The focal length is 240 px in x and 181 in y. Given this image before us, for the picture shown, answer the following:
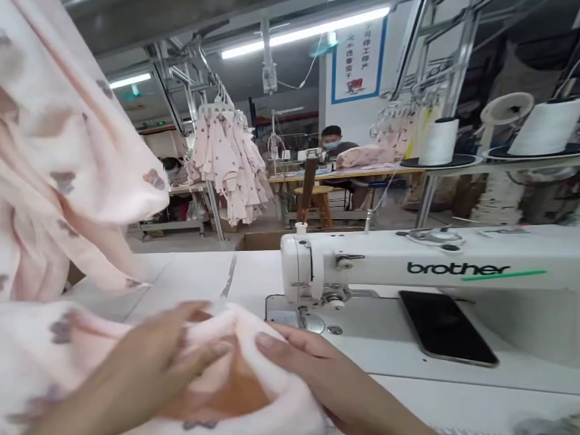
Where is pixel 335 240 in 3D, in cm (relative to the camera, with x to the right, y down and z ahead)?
(5.6, 4.2, 36.6)

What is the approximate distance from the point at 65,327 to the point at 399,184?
2.765 meters

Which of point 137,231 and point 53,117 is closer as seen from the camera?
point 53,117

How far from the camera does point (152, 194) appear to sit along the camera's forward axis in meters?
0.311

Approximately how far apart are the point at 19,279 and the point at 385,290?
68.2cm

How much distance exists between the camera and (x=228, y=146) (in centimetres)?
176.0

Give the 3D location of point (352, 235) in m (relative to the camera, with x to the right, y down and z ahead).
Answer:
(0.080, 0.035, 0.383)

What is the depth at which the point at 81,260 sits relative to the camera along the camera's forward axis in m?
0.289

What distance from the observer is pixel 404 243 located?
35.6 cm

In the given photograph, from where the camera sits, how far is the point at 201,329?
18.8cm

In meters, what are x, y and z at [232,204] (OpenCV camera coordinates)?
(-0.487, -0.151, 2.015)

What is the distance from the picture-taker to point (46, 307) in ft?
0.461

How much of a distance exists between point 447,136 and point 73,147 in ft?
2.090

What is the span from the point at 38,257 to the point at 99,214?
0.172 m

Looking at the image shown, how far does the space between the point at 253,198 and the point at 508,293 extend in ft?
5.854

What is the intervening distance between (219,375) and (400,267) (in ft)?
0.858

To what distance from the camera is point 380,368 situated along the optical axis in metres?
0.390

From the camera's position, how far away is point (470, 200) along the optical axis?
3021 millimetres

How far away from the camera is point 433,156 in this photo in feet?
2.005
